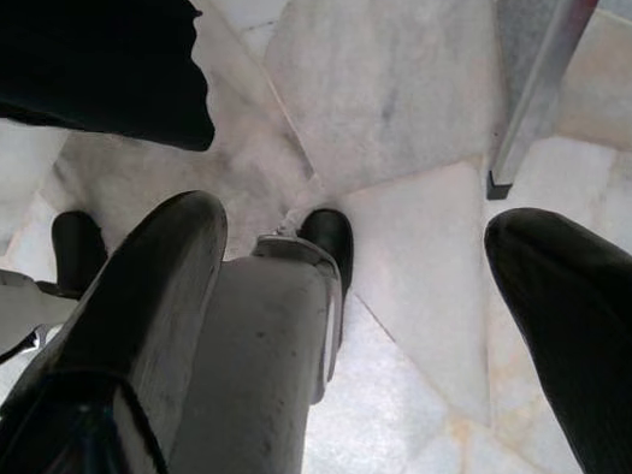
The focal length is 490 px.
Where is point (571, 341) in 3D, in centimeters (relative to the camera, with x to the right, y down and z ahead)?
(3.9, 1.6, 7.6)

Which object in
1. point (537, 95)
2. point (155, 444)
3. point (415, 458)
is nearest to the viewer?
point (155, 444)

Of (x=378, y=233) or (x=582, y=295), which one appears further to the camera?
(x=378, y=233)

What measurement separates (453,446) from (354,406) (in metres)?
0.137

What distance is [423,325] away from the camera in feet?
2.055

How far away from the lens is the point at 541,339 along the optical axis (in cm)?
8.5

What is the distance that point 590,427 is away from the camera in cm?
7.4

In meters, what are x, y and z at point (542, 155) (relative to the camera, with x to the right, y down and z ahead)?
(0.272, -0.098, 0.592)

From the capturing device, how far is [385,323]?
63.1cm

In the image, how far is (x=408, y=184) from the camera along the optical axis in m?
0.611

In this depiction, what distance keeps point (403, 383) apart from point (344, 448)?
12.2 centimetres

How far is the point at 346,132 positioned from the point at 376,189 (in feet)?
0.266

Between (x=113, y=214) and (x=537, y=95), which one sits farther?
(x=113, y=214)

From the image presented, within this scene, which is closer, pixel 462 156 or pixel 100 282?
pixel 100 282

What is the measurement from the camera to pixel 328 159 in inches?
24.30

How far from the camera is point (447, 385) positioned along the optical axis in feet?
2.076

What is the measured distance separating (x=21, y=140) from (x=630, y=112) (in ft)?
2.580

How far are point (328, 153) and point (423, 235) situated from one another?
158mm

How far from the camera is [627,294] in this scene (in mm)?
68

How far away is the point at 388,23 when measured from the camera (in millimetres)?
590

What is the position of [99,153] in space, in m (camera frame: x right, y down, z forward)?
(-0.296, -0.114, 0.645)

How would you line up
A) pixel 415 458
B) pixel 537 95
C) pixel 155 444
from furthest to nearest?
pixel 415 458 → pixel 537 95 → pixel 155 444
